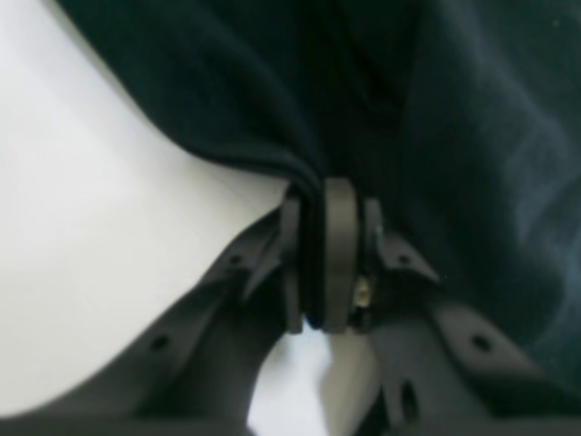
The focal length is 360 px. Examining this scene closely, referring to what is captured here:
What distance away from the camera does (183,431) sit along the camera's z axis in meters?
0.042

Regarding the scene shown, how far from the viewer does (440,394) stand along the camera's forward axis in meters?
0.061

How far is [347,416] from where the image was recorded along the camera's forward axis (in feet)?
0.369

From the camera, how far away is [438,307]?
0.221 feet

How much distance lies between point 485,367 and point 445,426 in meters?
0.020

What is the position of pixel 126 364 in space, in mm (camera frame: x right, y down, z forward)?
(-26, 23, 59)

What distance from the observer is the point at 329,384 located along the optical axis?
0.369 ft

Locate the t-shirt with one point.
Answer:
(523, 148)

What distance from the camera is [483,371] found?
0.176 ft

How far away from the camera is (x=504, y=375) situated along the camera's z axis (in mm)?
53

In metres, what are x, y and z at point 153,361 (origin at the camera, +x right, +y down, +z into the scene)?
(-0.022, 0.023, 0.059)

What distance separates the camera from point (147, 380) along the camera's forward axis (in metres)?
0.056
